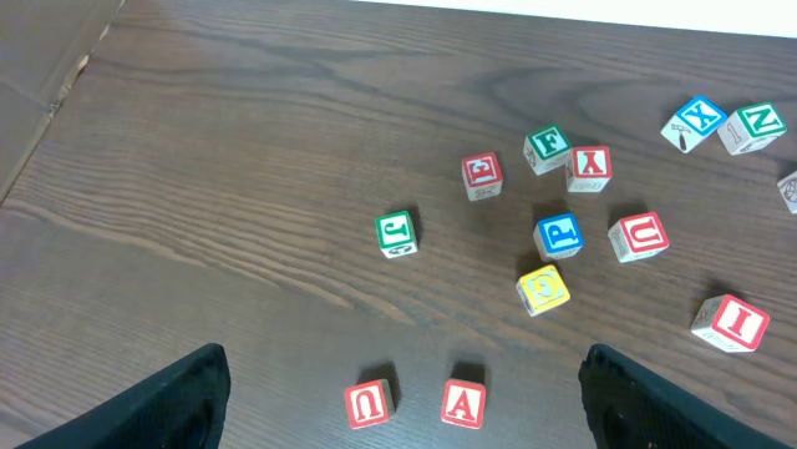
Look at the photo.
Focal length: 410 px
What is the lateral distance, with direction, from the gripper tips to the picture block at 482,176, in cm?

right by 7.1 cm

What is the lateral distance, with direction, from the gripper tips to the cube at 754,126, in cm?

right by 29.4 cm

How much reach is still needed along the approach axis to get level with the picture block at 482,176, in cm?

27.0 cm

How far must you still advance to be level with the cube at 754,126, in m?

0.266 m

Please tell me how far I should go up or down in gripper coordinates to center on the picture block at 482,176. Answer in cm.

down by 4.7 cm

